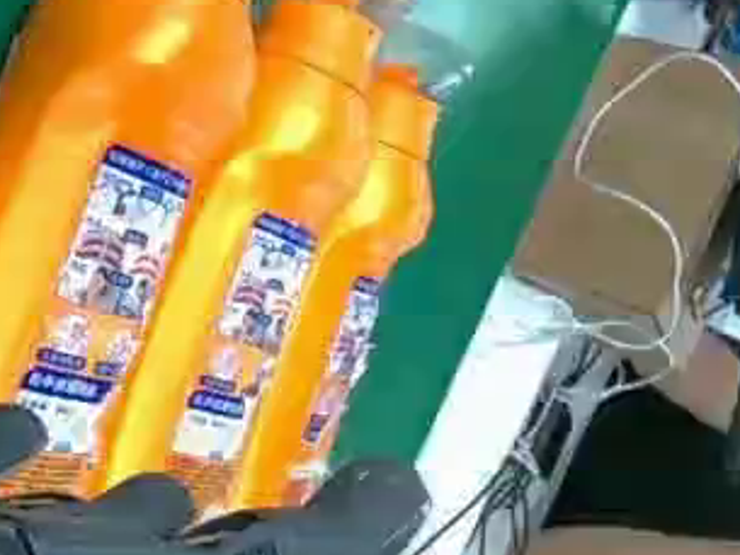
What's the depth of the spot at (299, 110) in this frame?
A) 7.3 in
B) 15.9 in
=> B
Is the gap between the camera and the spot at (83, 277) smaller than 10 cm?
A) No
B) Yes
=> A
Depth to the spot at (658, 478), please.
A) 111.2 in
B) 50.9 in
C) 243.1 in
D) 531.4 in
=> B
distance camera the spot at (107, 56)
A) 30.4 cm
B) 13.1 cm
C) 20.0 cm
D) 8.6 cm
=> A
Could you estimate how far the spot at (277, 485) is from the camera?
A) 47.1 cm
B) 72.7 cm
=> A
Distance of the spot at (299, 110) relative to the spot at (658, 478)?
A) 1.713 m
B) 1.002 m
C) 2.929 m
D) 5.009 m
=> B
